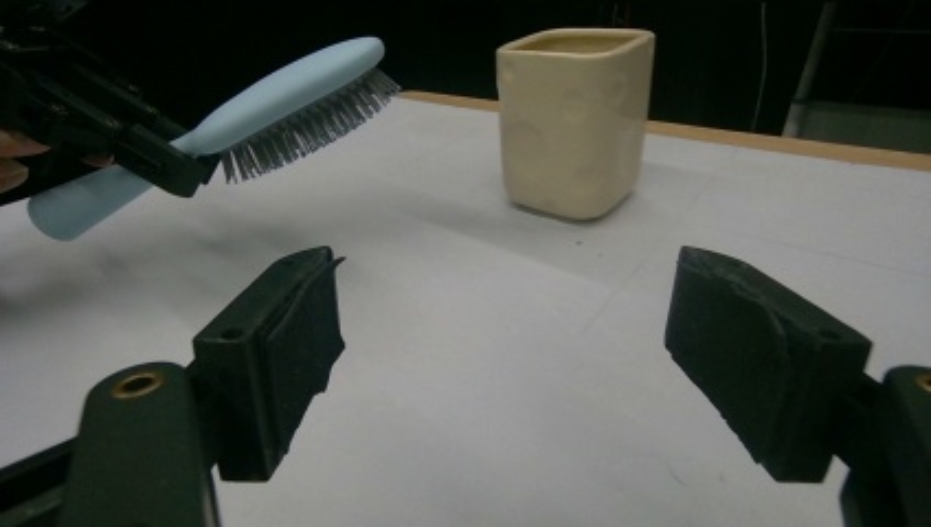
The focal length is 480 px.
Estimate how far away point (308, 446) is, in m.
0.191
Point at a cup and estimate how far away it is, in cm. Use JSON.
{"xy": [574, 71], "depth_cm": 26.4}
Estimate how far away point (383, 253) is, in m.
0.308
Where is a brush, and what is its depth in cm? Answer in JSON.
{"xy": [321, 95], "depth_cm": 25.3}
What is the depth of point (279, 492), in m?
0.175
